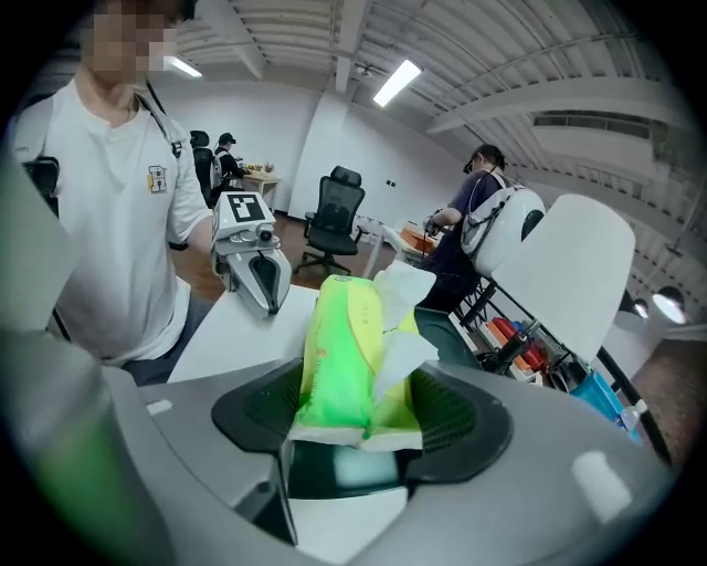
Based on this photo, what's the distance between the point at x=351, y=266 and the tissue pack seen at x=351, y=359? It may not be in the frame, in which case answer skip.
Roughly 2.3m.
